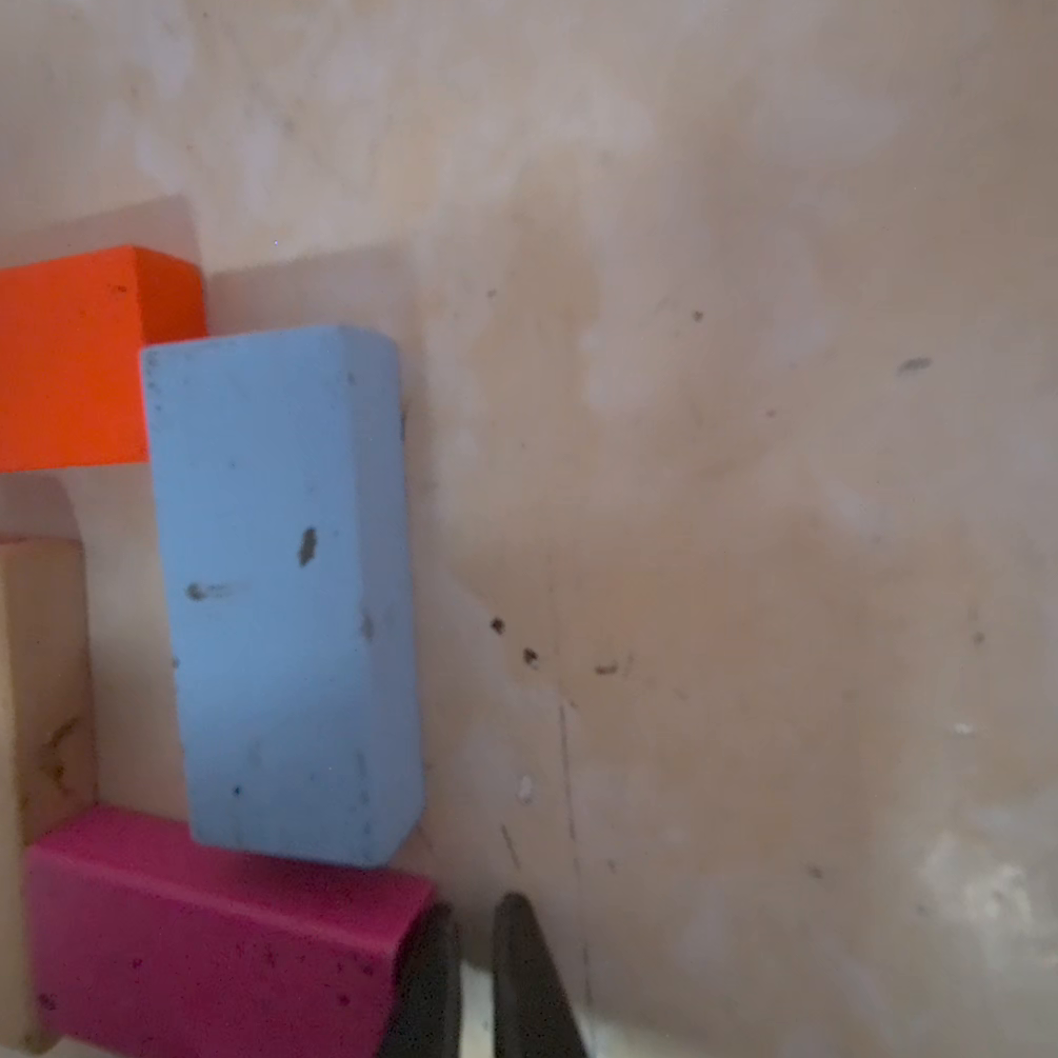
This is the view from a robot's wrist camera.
Planning a pinch grasp on the light blue block at column 276, row 442: how wide is it? [cm] Use a full sentence.
=> The width across the light blue block at column 276, row 442 works out to 3.1 cm.
Can you estimate how long the light blue block at column 276, row 442 is? [cm] Use a full sentence.
=> Based on the photo, the length of the light blue block at column 276, row 442 is estimated at 6.0 cm.
Can you tell how far the light blue block at column 276, row 442 is from the camera? [cm] Use a full sentence.
=> Relative to the camera, the light blue block at column 276, row 442 sits at a depth of 8.3 cm.
For the log: distance between the magenta block at column 219, row 964 and the orange block at column 2, row 355? [cm] Use a full sentence.
=> The Euclidean distance from the magenta block at column 219, row 964 to the orange block at column 2, row 355 measures 8.2 cm.
